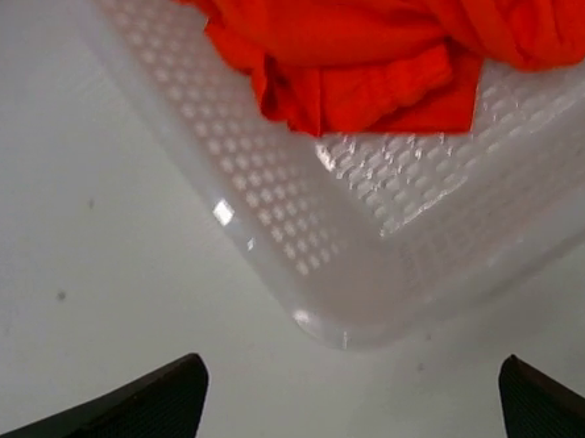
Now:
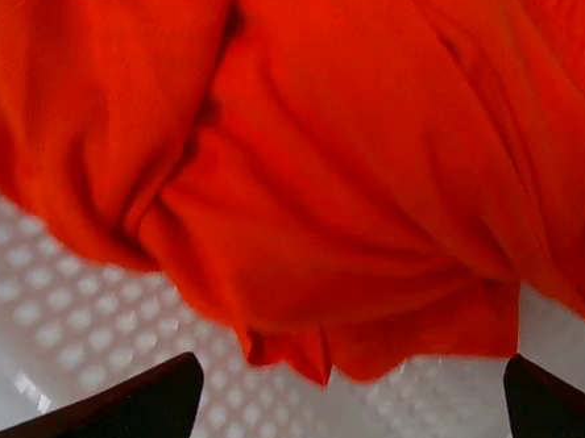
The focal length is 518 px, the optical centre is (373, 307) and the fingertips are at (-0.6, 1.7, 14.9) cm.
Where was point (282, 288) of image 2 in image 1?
[300, 11]
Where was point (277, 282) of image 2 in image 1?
[297, 4]
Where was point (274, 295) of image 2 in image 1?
[291, 16]
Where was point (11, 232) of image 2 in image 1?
out of view
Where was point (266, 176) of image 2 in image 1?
out of view
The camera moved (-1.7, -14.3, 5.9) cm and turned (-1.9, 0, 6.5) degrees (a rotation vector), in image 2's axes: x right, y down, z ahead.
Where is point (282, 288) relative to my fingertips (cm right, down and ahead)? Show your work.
Same point in image 1: (300, 11)
Lens distortion: small
Corrected for the turn = (300, 11) rotated by (1.9, 0, -6.5) degrees = (264, -2)
Shift in y = -2 − 288 = -290 px
Pixels from centre = -2 − 307 = -309 px
Depth = (focal length × move down − pixels from centre × move ahead) ÷ shift = (518 × (-14.3) − (-309) × 5.9) ÷ (-290) = (-7407.4 − (-1823.1)) ÷ (-290) = -5584.3 ÷ (-290) = 19.3 cm
Right of the camera = (x − centre x) × depth ÷ focal length = (282 − 373) × 19.3 ÷ 518 = -3.4 cm
Down from the camera = (y − centre y) × depth ÷ focal length = (288 − 307) × 19.3 ÷ 518 = -0.7 cm
From the fingertips = (right, down, depth) − fingertips = (-3.4, -0.7, 19.3) − (-0.6, 1.7, 14.9) = (-2.8, -2.4, 4.4) cm
Is that point where the fingertips would close? no
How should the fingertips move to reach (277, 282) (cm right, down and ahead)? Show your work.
Same point in image 1: (297, 4)
Lens distortion: small
Corrected for the turn = (297, 4) rotated by (1.9, 0, -6.5) degrees = (260, -9)
Shift in y = -9 − 282 = -291 px
Pixels from centre = -9 − 307 = -316 px
Depth = (focal length × move down − pixels from centre × move ahead) ÷ shift = (518 × (-14.3) − (-316) × 5.9) ÷ (-291) = (-7407.4 − (-1864.4)) ÷ (-291) = -5543 ÷ (-291) = 19.0 cm
Right of the camera = (x − centre x) × depth ÷ focal length = (277 − 373) × 19.0 ÷ 518 = -3.5 cm
Down from the camera = (y − centre y) × depth ÷ focal length = (282 − 307) × 19.0 ÷ 518 = -0.9 cm
From the fingertips = (right, down, depth) − fingertips = (-3.5, -0.9, 19.0) − (-0.6, 1.7, 14.9) = (-2.9, -2.6, 4.1) cm
Is that point where the fingertips would close? no
